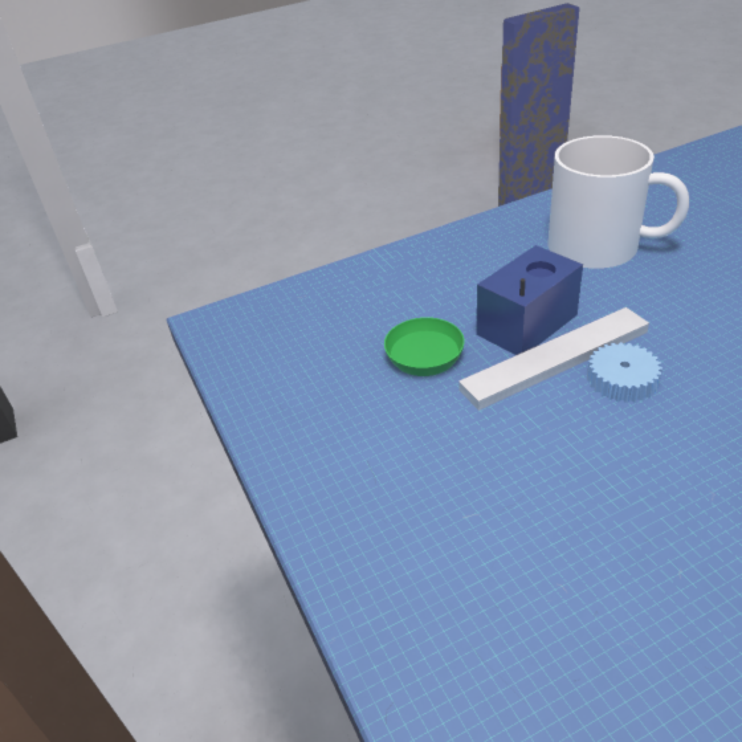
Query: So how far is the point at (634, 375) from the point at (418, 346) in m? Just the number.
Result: 0.173
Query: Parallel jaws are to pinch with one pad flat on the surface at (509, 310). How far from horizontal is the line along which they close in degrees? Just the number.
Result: 0
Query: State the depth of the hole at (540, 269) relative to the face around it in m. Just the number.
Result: 0.007
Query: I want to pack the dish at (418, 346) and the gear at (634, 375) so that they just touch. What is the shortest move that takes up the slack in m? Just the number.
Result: 0.098
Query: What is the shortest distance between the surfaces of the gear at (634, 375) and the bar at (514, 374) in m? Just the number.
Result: 0.006
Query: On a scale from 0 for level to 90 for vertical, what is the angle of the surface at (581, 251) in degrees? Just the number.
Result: 90
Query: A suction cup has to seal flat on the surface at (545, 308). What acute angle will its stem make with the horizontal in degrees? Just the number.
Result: 0
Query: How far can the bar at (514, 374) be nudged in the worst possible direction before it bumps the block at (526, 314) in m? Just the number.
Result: 0.004
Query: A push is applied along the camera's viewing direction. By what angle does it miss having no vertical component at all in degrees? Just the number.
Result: 41
